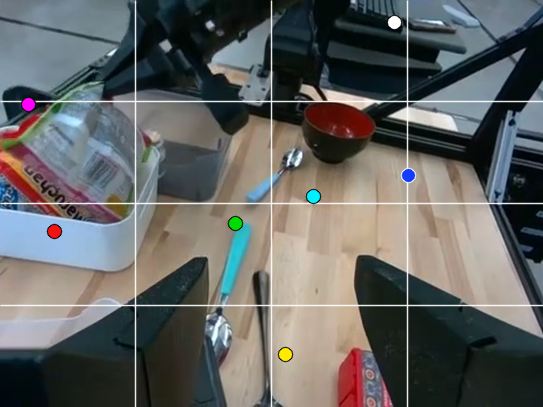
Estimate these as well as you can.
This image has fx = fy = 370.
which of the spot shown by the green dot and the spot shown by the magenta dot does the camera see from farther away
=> spot shown by the magenta dot
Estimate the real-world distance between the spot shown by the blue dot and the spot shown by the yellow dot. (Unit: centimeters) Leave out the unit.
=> 38.9
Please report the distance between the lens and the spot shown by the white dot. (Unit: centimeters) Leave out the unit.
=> 100.8
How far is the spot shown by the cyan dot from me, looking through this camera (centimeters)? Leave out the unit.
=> 53.9
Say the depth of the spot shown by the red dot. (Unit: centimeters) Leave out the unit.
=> 33.7
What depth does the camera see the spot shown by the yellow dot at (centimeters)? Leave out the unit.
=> 35.3
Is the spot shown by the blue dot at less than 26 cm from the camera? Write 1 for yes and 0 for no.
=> 0
